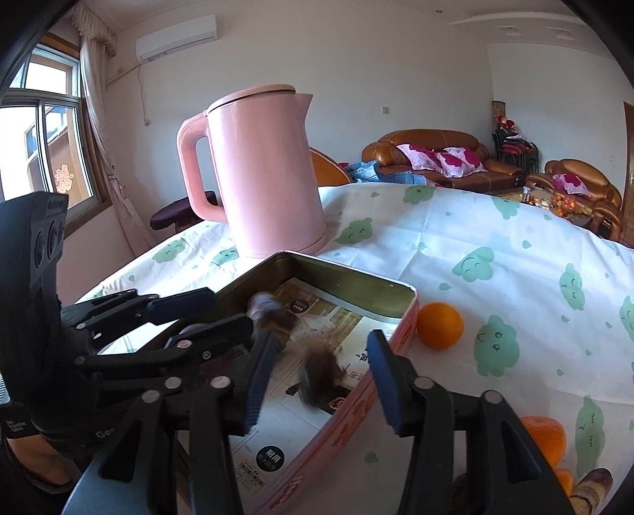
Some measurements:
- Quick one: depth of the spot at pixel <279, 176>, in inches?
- 10.6 inches from the camera.
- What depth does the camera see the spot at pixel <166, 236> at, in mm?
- 1996 millimeters.
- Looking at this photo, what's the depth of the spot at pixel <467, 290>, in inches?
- Somewhere near 8.7 inches.
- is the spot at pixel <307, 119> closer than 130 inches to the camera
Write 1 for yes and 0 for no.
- 1
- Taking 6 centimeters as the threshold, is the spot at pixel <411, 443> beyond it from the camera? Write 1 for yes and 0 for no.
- 1
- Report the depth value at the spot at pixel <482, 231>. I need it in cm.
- I'd estimate 26.2 centimeters.
